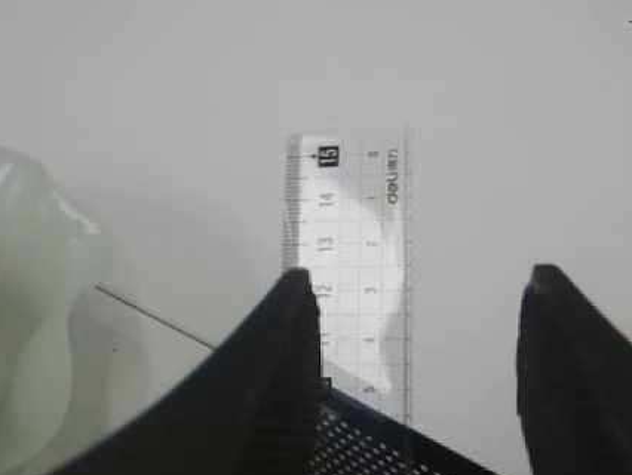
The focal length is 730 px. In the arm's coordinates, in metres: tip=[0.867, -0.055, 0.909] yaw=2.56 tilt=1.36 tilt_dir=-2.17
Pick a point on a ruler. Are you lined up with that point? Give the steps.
Ruler: pixel (347, 218)
Spot straight below the gripper: (392, 453)
Offset right in the image ≈ -0.013 m
Offset up in the image ≈ 0.037 m
Image right, in the arm's axes = (cos(yaw), sin(yaw)) = (cos(2.56), sin(2.56)) = (-0.836, 0.549)
Image up, in the arm's axes = (-sin(yaw), cos(yaw)) = (-0.549, -0.836)
Move = offset right × image right + offset up × image up = -0.013 × (-0.836, 0.549) + 0.037 × (-0.549, -0.836) = (-0.009, -0.038) m
New position = tip + move = (0.867, -0.055) + (-0.009, -0.038) = (0.858, -0.093) m
Length of the move = √((-0.009)² + (-0.038)²) = 0.039 m
Lined up (within 0.02 m)? 0.039 ≥ 0.02, so no
